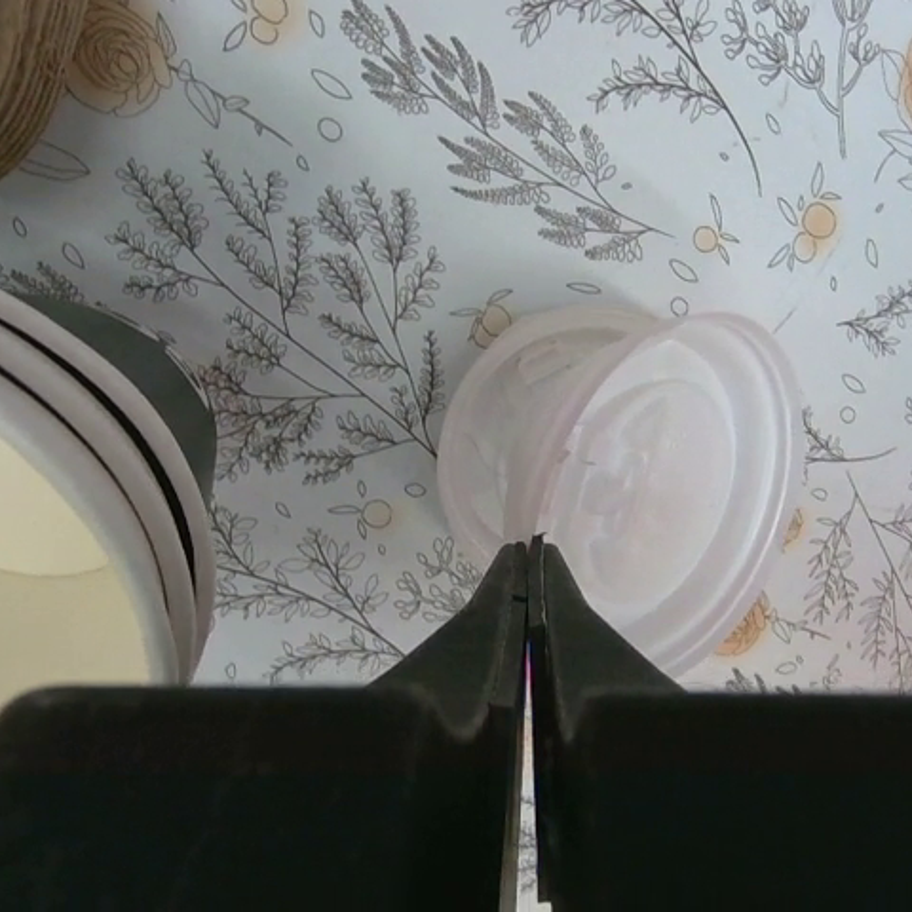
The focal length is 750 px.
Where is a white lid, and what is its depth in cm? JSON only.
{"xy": [652, 447], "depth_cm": 21.3}
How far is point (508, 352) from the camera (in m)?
0.23
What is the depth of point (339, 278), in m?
0.21
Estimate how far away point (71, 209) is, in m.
0.19
